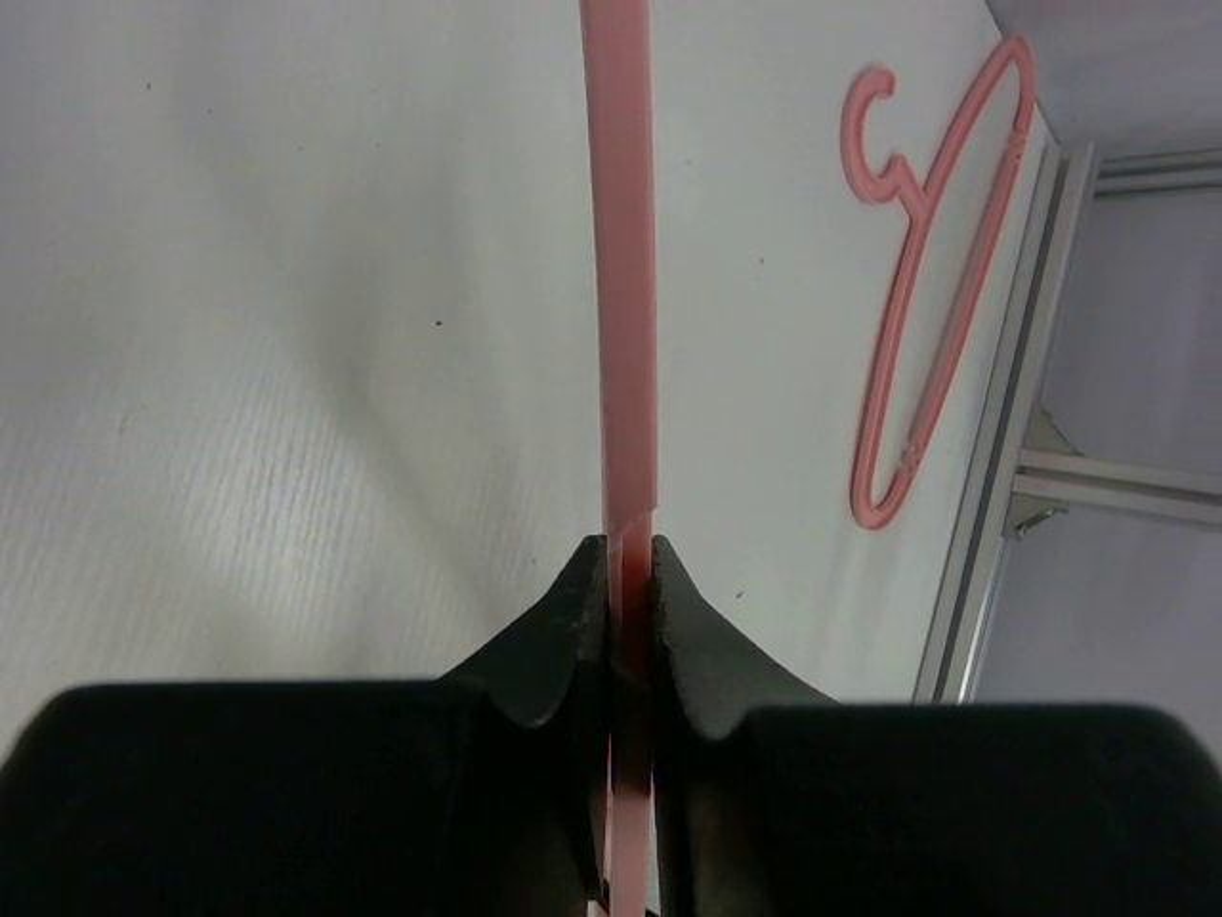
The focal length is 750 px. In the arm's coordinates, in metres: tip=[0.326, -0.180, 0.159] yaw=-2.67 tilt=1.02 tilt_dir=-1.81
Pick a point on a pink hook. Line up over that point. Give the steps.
Pink hook: at (892, 182)
Where the gripper would land: (318, 468)
Error right in the image ≈ 0.380 m
Error up in the image ≈ 0.140 m
Image right, in the arm's axes = (cos(yaw), sin(yaw)) = (cos(-2.67), sin(-2.67)) = (-0.891, -0.454)
Image up, in the arm's axes = (-sin(yaw), cos(yaw)) = (0.454, -0.891)
Move = error right · image right + error up · image up = 0.380 · (-0.891, -0.454) + 0.140 · (0.454, -0.891) = (-0.275, -0.297) m
Target = tip + move = (0.326, -0.180) + (-0.275, -0.297) = (0.051, -0.477) m
Length of the move = √((-0.275)² + (-0.297)²) = 0.405 m
Already lined up (within 0.02 m)? 0.405 ≥ 0.02, so no
